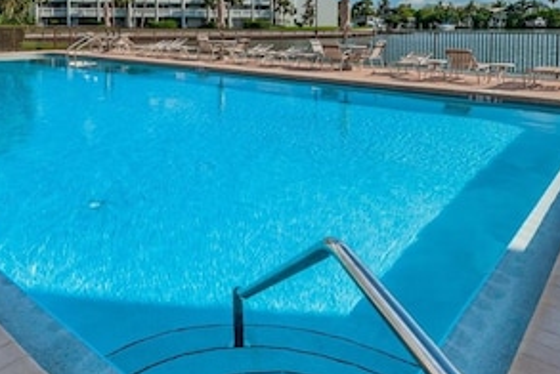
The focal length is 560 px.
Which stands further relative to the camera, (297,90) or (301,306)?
(297,90)

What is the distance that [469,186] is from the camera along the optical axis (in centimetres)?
628

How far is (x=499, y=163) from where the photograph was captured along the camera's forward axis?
718 centimetres

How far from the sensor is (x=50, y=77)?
14.2 m

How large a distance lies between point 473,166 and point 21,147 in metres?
5.66

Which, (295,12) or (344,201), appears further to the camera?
(295,12)

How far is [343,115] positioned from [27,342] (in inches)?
310

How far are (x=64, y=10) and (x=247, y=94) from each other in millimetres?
57408

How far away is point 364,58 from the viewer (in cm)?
1451

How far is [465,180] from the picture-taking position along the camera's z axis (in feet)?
21.2

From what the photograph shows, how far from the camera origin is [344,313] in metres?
3.59

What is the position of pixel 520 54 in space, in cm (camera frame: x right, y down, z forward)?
(670, -384, 1719)

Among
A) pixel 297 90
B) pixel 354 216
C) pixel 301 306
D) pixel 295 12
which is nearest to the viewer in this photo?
pixel 301 306

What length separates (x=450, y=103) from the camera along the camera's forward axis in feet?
34.4

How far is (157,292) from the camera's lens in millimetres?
3754

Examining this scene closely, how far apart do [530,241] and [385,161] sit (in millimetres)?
3149

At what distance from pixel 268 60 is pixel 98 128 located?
9.38 meters

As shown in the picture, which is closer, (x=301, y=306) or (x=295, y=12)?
(x=301, y=306)

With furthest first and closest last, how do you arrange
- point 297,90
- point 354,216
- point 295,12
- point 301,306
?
point 295,12, point 297,90, point 354,216, point 301,306

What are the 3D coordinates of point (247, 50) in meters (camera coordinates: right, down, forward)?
(-1.12, -4.41, 17.86)

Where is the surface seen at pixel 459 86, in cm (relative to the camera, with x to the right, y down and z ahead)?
(328, -192, 1117)

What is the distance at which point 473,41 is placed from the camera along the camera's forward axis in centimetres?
1901

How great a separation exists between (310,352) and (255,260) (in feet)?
4.03
